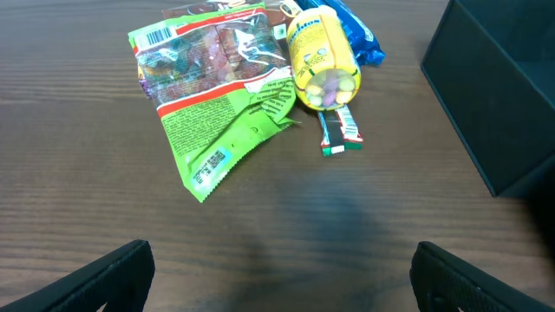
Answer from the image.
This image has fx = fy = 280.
If you trim the photo inward from its left edge, which gets cut off first, the green snack packet at pixel column 217, row 68 or the blue packet at pixel column 362, row 40?
A) the blue packet
B) the green snack packet
B) the green snack packet
Suppose the picture is rotated 270 degrees counterclockwise. Is the blue packet at pixel column 362, row 40 then in the bottom or top half?
A) bottom
B) top
A) bottom
